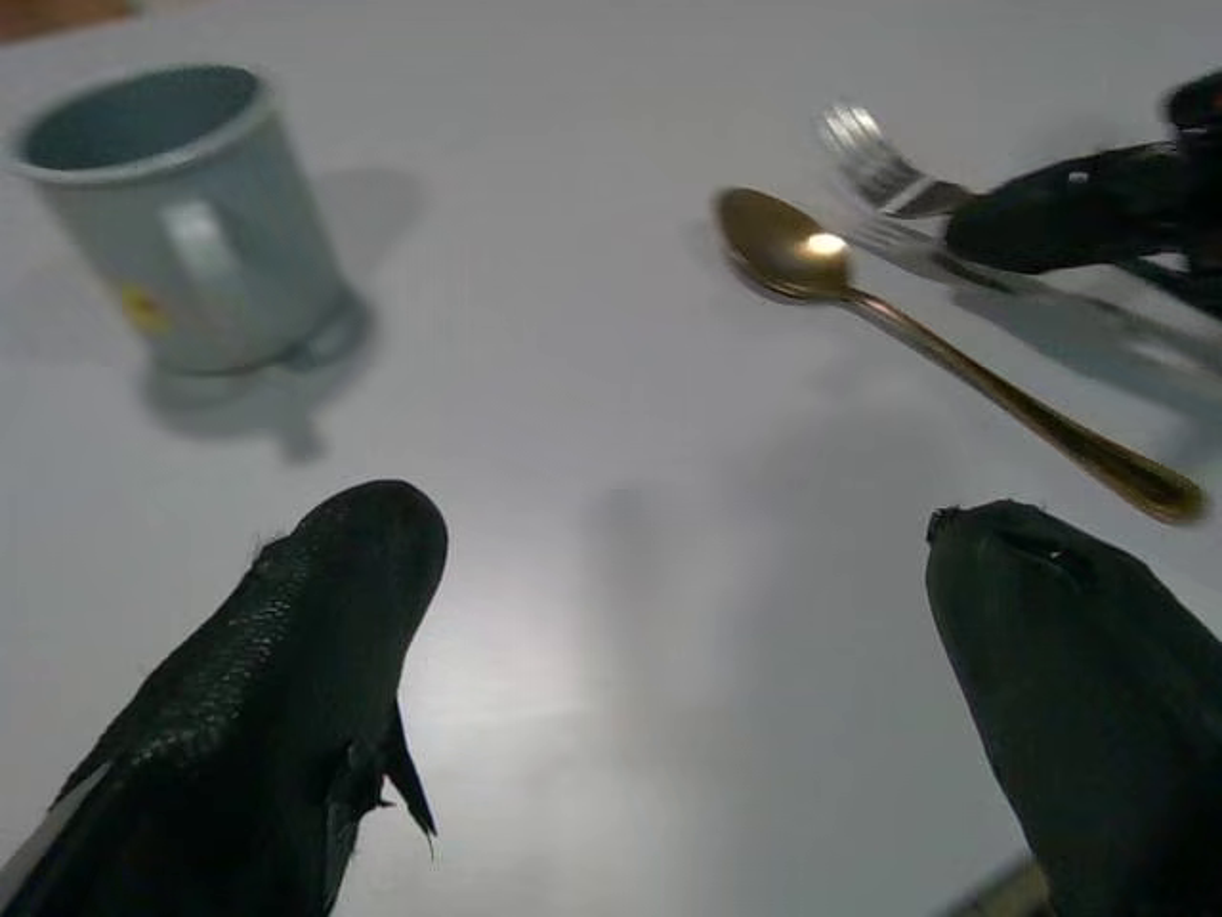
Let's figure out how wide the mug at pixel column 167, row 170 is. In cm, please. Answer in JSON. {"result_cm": 7.3}
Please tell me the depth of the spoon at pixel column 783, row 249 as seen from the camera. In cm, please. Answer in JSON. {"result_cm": 30.0}
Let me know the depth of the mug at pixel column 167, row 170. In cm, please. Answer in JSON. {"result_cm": 22.4}
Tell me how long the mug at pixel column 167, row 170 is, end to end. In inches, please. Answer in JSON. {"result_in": 4.1}
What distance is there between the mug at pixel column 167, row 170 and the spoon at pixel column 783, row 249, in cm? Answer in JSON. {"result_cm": 20.8}
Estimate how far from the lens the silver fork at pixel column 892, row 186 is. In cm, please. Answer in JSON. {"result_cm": 33.8}
